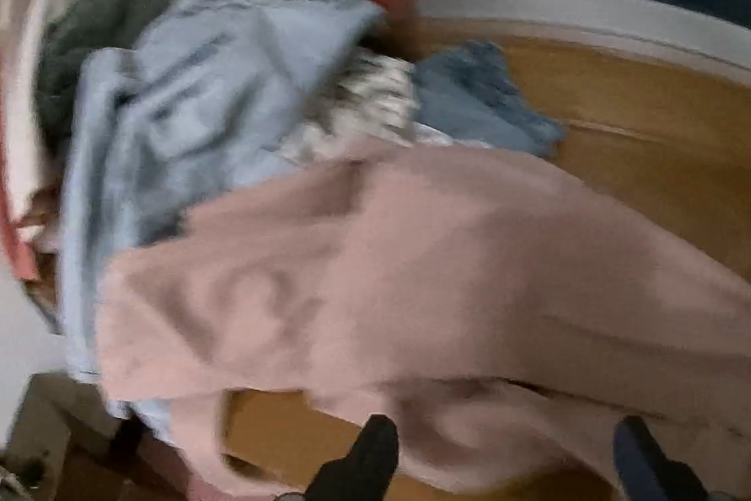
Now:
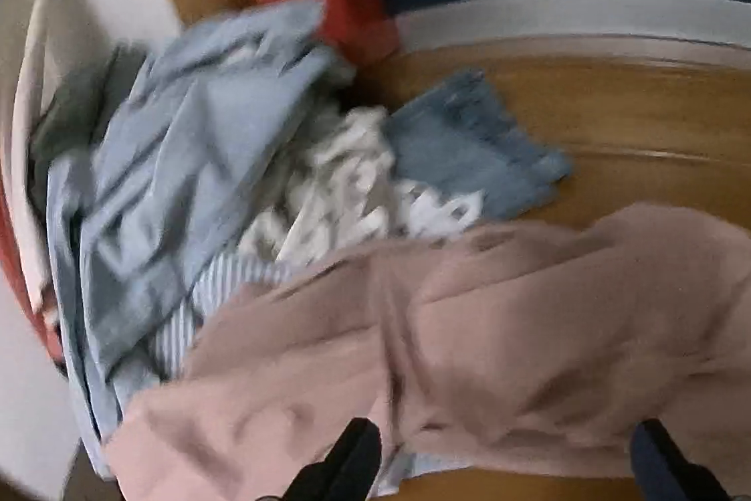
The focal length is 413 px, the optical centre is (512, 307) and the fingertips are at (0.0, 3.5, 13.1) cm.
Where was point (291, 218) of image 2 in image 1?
[328, 131]
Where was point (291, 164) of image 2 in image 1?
[334, 88]
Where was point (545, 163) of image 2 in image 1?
[543, 128]
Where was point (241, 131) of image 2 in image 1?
[301, 51]
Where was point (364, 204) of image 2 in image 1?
[391, 133]
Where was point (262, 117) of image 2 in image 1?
[323, 42]
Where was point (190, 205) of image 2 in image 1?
[247, 105]
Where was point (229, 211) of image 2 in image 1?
[286, 116]
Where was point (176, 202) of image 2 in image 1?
[236, 100]
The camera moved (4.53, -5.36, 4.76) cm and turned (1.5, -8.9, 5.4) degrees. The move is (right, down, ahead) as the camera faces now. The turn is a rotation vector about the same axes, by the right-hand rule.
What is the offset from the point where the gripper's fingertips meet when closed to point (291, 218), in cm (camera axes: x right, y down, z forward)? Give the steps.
Match in image 1: (328, 131)
Lens distortion: significant, but it mostly cancels in the depth
With the camera's turn undone = (328, 131) rotated by (-1.5, 8.9, -5.4) degrees = (388, 167)
Shift in x = 388 - 291 = 97 px
Pixels from centre = 388 - 512 = -124 px
Depth = (focal length * move right - pixels from centre * move ahead) / shift = (413 * 4.53 - (-124) * 4.76) / 97 = (1870.89 - (-590.24)) / 97 = 2461.13 / 97 = 25.4 cm
Right of the camera ≈ -15.5 cm
Down from the camera ≈ -6.2 cm
Offset = (right, down, depth) - fingertips = (-15.5, -6.2, 25.4) - (0.0, 3.5, 13.1) = (-15.5, -9.7, 12.3) cm
Would closing now pinch that exact spot? no
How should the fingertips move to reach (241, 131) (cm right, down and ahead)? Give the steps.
Match in image 1: (301, 51)
Lens distortion: significant, but it mostly cancels in the depth
With the camera's turn undone = (301, 51) rotated by (-1.5, 8.9, -5.4) degrees = (359, 98)
Shift in x = 359 - 241 = 118 px
Pixels from centre = 359 - 512 = -153 px
Depth = (focal length * move right - pixels from centre * move ahead) / shift = (413 * 4.53 - (-153) * 4.76) / 118 = (1870.89 - (-728.28)) / 118 = 2599.17 / 118 = 22.0 cm
Right of the camera ≈ -18.7 cm
Down from the camera ≈ -12.1 cm
Offset = (right, down, depth) - fingertips = (-18.7, -12.1, 22.0) - (0.0, 3.5, 13.1) = (-18.7, -15.6, 8.9) cm
Would closing now pinch that exact spot? no
